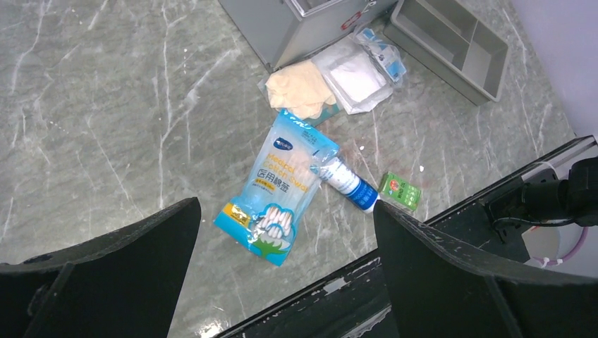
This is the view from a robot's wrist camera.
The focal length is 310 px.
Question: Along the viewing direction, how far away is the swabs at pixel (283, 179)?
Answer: 36.5 cm

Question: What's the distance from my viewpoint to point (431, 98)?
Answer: 50.1 cm

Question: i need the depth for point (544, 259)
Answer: 50.5 cm

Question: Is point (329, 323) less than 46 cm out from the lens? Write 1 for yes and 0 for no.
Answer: 1

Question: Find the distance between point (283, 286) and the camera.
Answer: 35.3 cm

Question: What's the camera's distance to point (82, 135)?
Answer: 31.3 cm

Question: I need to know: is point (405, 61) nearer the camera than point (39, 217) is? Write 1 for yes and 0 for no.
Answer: 0

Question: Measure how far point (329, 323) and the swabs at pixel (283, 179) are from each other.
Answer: 18.1 cm

